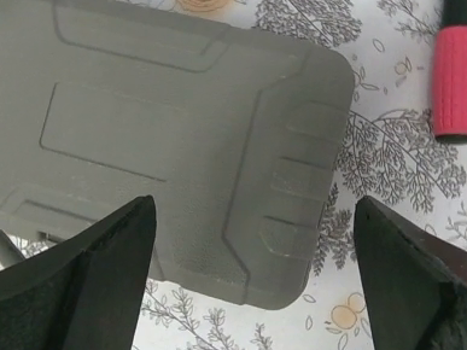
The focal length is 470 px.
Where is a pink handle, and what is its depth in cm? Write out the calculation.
Position in the image: (456, 54)
Opposite edges: (456, 27), (456, 141)
Size in the image = 141 − 27 = 114 px
Actual size ≈ 5.5 cm
Depth = focal length × actual size / size in the image = 470 × 5.5 / 114 = 22.7 cm
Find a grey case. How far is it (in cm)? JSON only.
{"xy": [77, 105], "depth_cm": 21.5}
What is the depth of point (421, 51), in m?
0.243
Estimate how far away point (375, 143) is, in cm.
24.3
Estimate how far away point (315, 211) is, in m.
0.201
